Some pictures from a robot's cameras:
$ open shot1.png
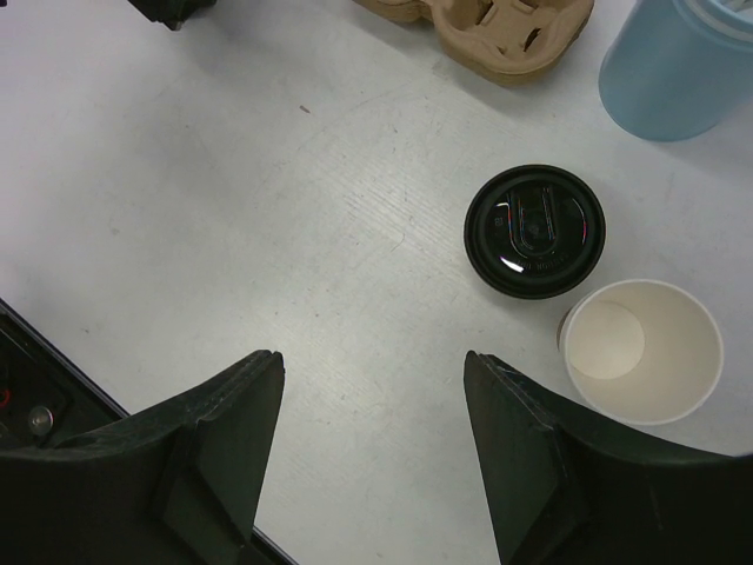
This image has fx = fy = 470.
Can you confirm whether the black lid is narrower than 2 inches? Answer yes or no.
no
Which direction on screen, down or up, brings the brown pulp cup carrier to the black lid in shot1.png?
down
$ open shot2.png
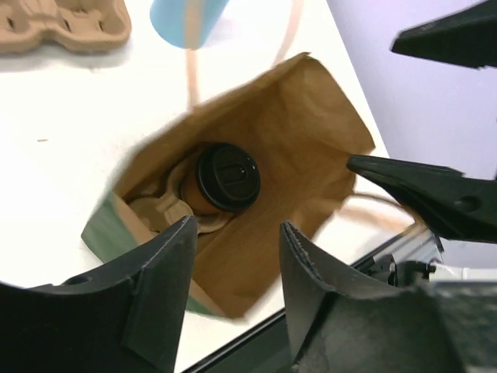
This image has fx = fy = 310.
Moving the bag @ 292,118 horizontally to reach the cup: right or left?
left
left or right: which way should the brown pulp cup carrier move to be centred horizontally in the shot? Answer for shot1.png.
left
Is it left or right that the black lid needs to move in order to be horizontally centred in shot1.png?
left
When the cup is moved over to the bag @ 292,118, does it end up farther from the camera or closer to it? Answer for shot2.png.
closer
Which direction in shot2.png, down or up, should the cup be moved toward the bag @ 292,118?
down
